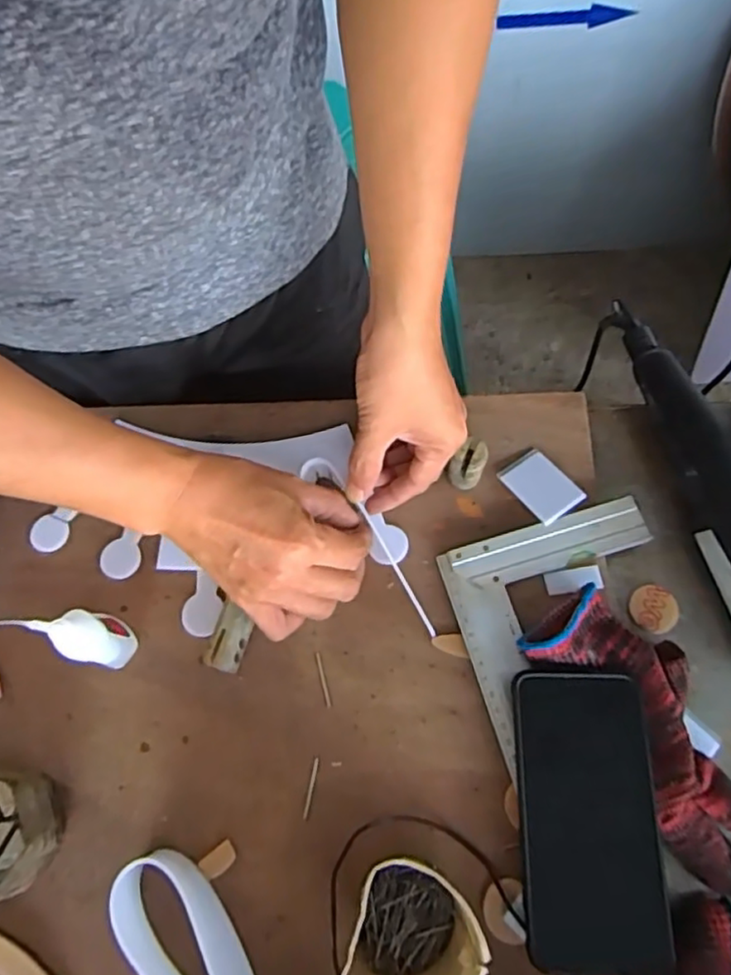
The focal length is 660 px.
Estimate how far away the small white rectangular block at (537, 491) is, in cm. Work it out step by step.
Endpoints: (515, 459), (568, 513)
True span ≈ 5.6 cm
Span in pixels = √((568 − 515)² + (513 − 459)²) = 76 px
Depth = focal length × true span ÷ span in pixels = 660 × 5.6 ÷ 76 = 48.6 cm
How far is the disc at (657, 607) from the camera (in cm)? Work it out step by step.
Endpoints: (628, 610), (680, 610)
True span ≈ 3.8 cm
Span in pixels = 680 − 628 = 52 px
Depth = focal length × true span ÷ span in pixels = 660 × 3.8 ÷ 52 = 48.2 cm
